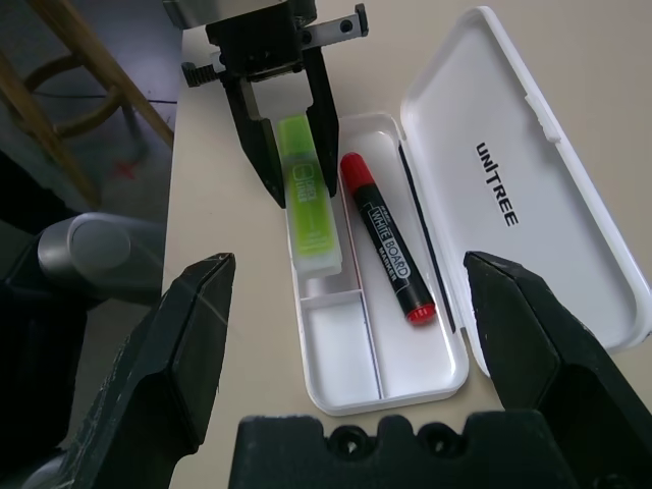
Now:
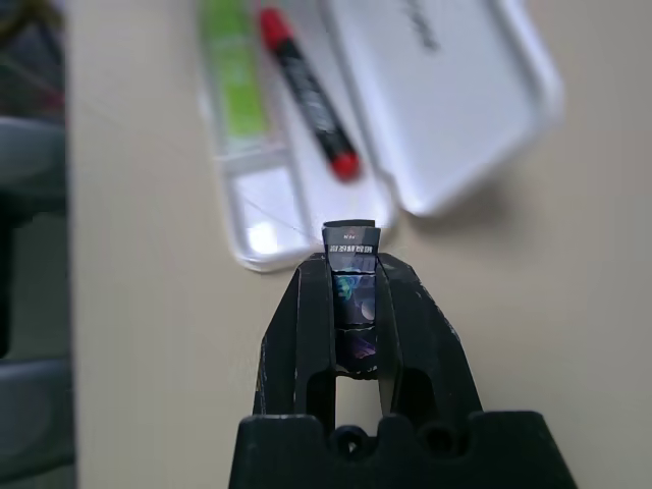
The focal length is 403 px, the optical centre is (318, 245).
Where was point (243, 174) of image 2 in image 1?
[320, 310]
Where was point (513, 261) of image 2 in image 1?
hidden
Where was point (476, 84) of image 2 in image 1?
[561, 272]
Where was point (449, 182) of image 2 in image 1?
hidden
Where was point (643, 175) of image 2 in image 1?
out of view
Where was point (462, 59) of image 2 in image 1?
[546, 244]
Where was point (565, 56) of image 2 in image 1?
[637, 216]
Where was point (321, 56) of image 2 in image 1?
[398, 202]
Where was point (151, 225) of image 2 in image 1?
[229, 356]
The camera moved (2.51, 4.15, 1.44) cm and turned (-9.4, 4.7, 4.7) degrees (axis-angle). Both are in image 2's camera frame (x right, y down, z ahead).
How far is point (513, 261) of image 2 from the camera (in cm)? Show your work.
Same point in image 1: hidden, so can't triangulate
Depth by eye ~ 21.1 cm
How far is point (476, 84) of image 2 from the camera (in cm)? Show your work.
Same point in image 1: (561, 272)
Lens distortion: small
Corrected for the turn = (561, 272) rotated by (9.4, -4.7, -4.7) degrees = (518, 188)
Disparity in y = 188 - 84 = 104 px
Pixels from centre = 188 - 245 = -57 px
Depth = (focal length * move down - pixels from centre * move ahead) / disparity = (403 * 4.15 - (-57) * 1.44) / 104 = (1672.45 - (-82.08)) / 104 = 1754.53 / 104 = 16.9 cm
